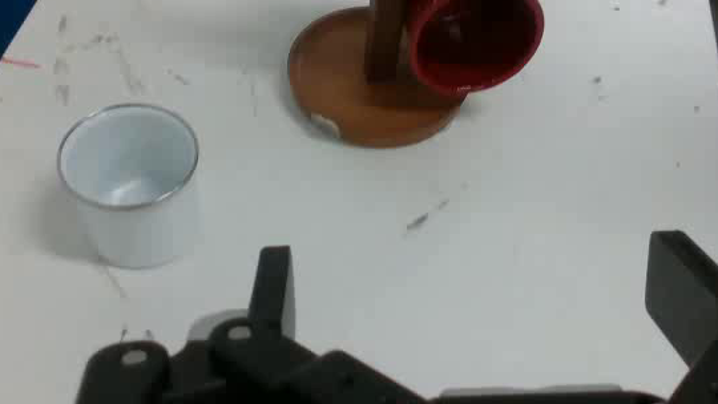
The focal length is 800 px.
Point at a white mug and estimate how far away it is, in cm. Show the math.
Pixel: (129, 157)
Edge pixels: (128, 104), (128, 266)
Apparent size = 266 - 104 = 162 px
Actual size: about 10.7 cm
Distance from the camera = focal length * actual size / apparent size = 800 * 10.7 / 162 = 52.8 cm
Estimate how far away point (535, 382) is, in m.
0.509
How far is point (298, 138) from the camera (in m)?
0.617
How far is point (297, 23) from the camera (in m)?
0.696
